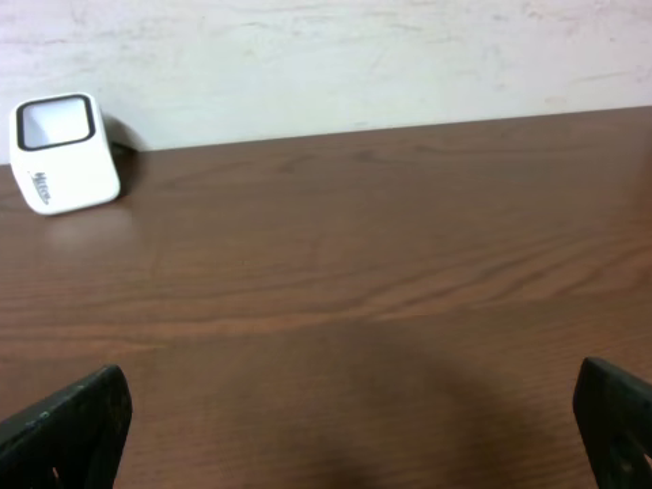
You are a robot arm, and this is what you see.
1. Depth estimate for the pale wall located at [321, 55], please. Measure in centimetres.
51.9 cm
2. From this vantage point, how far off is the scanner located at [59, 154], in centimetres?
43.5 cm
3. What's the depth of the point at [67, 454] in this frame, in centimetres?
7.6 cm
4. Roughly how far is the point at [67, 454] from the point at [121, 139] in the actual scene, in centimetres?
56.1 cm
